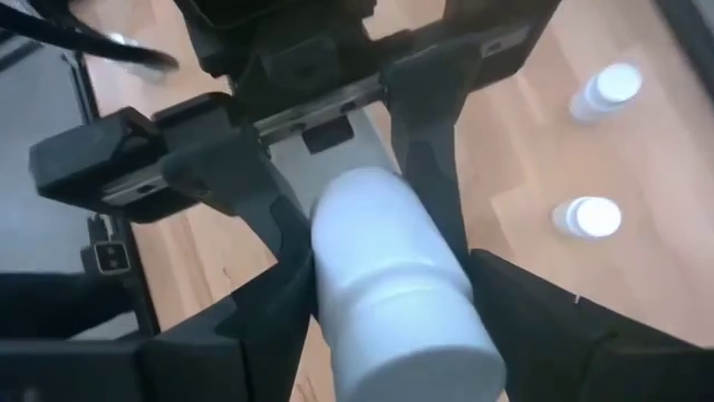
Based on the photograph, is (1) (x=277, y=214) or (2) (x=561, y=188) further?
(2) (x=561, y=188)

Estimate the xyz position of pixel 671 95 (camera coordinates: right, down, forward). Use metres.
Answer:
(0.331, -0.111, 0.375)

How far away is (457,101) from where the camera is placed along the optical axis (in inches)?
4.61

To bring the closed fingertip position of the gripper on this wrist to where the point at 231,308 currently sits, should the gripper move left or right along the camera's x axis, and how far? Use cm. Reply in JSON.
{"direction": "left", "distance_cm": 3.3}

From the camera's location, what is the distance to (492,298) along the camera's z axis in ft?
0.287

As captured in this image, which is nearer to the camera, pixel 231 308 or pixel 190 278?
pixel 231 308

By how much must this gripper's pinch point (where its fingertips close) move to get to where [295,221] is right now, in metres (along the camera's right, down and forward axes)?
(-0.029, -0.012, 0.000)

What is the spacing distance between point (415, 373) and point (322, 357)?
1.384 ft

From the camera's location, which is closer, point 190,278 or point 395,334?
point 395,334

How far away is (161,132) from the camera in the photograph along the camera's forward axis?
0.110 meters

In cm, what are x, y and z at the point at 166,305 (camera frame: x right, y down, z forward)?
(-26.8, 14.7, 50.5)

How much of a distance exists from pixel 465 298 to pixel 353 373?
2.8 cm

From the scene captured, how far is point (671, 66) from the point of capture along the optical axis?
0.376m

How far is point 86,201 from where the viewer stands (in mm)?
117

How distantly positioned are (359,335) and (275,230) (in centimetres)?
5.2

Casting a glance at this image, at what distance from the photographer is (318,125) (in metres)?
0.135

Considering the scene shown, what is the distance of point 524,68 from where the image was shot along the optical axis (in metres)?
0.410

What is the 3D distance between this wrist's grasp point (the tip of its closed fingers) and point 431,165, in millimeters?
32

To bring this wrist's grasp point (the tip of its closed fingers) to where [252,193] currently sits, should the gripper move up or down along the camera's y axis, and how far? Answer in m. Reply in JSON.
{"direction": "up", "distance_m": 0.021}

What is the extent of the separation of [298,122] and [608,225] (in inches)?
12.52

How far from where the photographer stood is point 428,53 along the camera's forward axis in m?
0.106

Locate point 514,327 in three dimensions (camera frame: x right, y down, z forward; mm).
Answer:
(35, 28, 79)

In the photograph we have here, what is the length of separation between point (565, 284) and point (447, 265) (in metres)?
0.383

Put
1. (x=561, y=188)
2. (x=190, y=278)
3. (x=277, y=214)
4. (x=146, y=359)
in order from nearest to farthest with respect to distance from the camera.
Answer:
(x=146, y=359), (x=277, y=214), (x=561, y=188), (x=190, y=278)

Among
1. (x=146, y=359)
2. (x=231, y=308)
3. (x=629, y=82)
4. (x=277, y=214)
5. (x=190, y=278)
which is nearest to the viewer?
(x=146, y=359)

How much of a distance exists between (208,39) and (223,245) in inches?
16.38

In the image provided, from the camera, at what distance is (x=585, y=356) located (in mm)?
59
